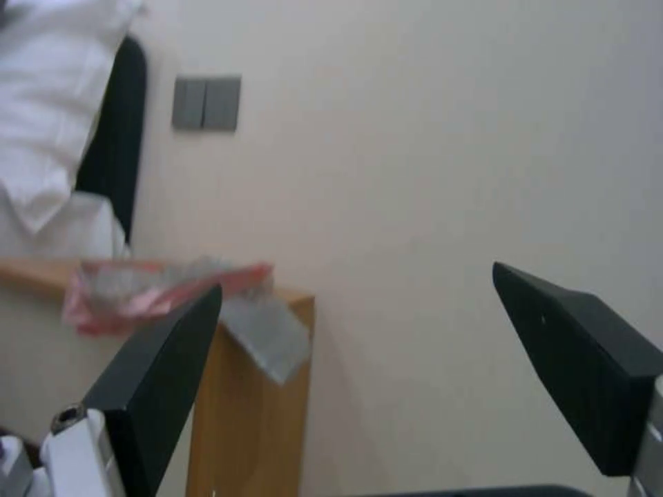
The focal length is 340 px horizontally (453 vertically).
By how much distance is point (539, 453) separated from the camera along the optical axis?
1.744 ft

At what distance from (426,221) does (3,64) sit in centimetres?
80.2

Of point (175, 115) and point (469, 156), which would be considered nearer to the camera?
point (469, 156)

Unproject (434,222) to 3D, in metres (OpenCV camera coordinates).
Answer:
(0.180, -0.038, 0.593)

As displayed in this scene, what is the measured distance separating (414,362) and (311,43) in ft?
1.66

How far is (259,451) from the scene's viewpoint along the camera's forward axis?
475mm

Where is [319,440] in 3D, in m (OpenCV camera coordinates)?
(-0.025, 0.273, 0.644)

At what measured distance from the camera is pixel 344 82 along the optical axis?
65.1 cm

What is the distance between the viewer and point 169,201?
76.9 centimetres

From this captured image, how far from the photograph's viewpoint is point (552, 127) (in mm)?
542

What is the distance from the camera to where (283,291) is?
62.7 centimetres

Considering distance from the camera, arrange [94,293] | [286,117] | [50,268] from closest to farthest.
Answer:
[94,293] < [50,268] < [286,117]

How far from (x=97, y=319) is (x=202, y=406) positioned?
0.12m

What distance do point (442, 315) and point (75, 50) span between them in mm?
823

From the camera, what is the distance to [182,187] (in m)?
0.76

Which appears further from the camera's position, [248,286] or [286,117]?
[286,117]

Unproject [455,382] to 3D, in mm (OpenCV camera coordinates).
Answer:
(211, 168, 573)

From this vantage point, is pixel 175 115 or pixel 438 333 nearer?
pixel 438 333

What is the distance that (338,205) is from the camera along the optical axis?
2.122ft

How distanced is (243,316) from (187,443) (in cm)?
11.3

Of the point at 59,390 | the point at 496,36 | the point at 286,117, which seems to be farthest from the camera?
the point at 286,117

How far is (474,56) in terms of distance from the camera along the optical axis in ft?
1.91

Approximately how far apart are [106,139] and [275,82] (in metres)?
0.40
